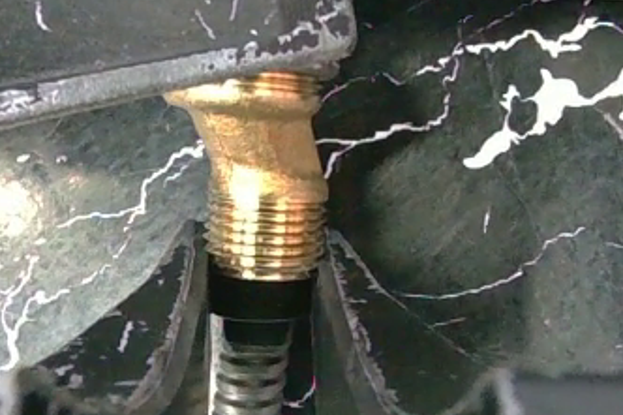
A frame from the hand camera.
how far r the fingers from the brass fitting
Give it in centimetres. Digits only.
3.5
